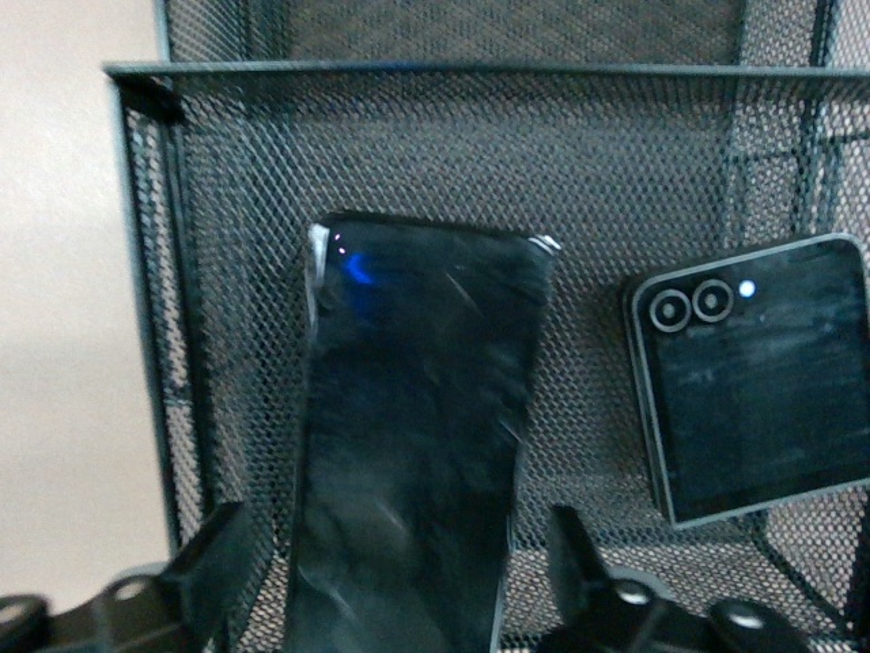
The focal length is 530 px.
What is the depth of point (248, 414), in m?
0.21
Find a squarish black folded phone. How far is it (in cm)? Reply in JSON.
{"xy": [753, 380], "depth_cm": 16.2}
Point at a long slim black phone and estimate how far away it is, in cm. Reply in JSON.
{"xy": [416, 449], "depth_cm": 15.5}
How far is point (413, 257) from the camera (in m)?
0.14
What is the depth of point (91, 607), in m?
0.10
